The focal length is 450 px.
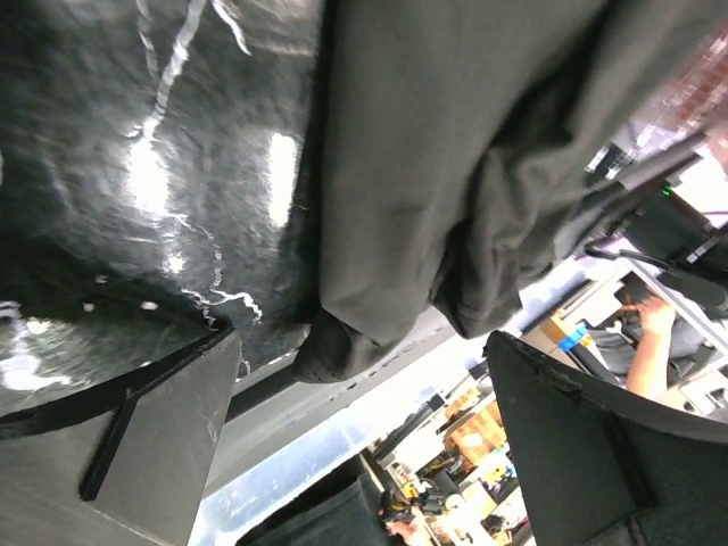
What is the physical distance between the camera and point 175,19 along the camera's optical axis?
0.065 meters

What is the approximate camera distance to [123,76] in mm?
67

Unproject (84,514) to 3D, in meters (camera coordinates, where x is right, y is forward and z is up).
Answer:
(-0.042, 0.065, -0.035)

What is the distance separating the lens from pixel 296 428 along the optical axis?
0.309 m

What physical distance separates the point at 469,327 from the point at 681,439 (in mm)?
127

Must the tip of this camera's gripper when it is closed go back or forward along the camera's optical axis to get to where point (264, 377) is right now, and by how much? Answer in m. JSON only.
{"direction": "forward", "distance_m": 0.059}

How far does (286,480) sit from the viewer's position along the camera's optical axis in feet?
1.597

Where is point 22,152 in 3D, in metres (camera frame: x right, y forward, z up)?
(-0.052, 0.066, 0.019)

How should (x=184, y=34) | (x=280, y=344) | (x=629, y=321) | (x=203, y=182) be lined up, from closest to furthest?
(x=184, y=34), (x=203, y=182), (x=280, y=344), (x=629, y=321)

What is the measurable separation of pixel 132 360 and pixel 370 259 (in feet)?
0.248

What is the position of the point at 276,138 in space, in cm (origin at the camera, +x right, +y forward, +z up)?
(-1.9, 9.6, 3.0)

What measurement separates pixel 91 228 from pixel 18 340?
0.111ft

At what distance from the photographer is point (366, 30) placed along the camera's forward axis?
87mm

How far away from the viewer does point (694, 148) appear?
0.461 meters

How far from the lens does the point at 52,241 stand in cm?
8.1

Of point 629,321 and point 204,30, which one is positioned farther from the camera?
point 629,321

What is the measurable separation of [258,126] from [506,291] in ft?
0.465

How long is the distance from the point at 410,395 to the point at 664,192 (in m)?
0.360

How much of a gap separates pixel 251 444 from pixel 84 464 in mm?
218

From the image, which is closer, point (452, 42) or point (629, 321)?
point (452, 42)

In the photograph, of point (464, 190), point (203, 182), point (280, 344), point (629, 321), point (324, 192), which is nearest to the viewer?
point (203, 182)

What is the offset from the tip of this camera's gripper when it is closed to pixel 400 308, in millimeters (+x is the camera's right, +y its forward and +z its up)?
(15, 10, 8)

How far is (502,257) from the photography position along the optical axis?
0.624 ft

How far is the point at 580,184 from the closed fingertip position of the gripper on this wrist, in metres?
0.134

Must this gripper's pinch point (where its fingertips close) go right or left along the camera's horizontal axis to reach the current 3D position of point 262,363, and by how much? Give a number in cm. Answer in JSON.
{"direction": "left", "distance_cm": 4.3}

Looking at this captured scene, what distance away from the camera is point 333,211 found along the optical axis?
0.118 m

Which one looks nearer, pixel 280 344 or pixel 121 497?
pixel 121 497
